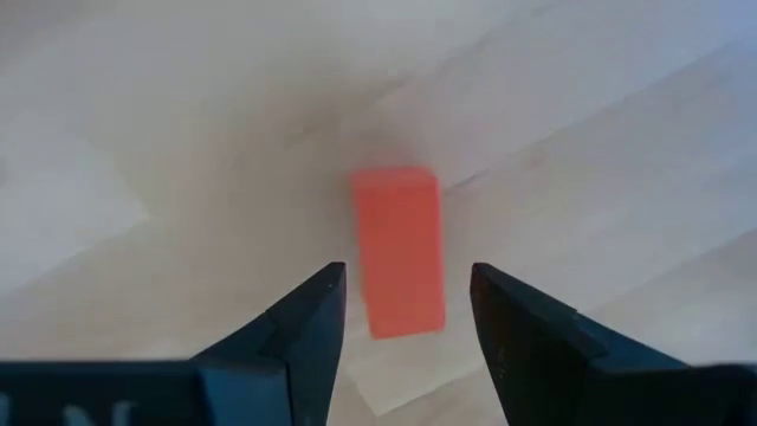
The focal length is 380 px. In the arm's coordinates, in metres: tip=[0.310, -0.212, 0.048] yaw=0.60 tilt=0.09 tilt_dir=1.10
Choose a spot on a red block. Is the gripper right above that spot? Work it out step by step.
Red block: pixel (399, 249)
Spot straight below the gripper: (401, 241)
Offset right in the picture ≈ -0.001 m
Offset up in the picture ≈ -0.003 m
Picture right, in the arm's axes = (cos(yaw), sin(yaw)) = (cos(0.60), sin(0.60)) = (0.825, 0.565)
Picture up, in the arm's axes = (-sin(yaw), cos(yaw)) = (-0.565, 0.825)
Move = offset right · picture right + offset up · picture up = -0.001 · (0.825, 0.565) + (-0.003) · (-0.565, 0.825) = (0.001, -0.003) m
Goal = tip + move = (0.310, -0.212) + (0.001, -0.003) = (0.311, -0.215) m
Distance to move = √(0.001² + (-0.003)²) = 0.003 m
Lined up (within 0.02 m)? 0.003 < 0.02, so yes
